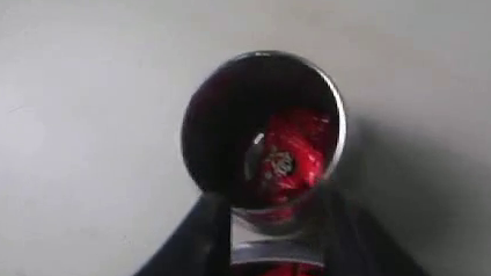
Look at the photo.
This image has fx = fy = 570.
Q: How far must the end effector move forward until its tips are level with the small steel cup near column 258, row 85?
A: The fingertips would draw level with the small steel cup near column 258, row 85 after a forward move of 13.0 centimeters.
